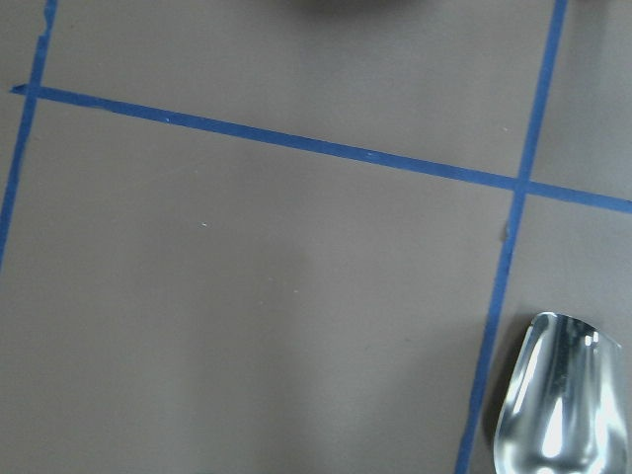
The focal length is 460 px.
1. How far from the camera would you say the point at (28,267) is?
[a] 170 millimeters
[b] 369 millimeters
b
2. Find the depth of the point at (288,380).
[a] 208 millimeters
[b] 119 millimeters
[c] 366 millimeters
c
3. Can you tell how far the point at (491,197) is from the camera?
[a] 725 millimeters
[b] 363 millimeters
b
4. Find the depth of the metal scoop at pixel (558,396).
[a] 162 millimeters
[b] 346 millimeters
b
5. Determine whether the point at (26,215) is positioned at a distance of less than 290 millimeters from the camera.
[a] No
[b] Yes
a
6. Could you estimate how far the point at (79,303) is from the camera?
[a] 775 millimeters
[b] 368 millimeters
b
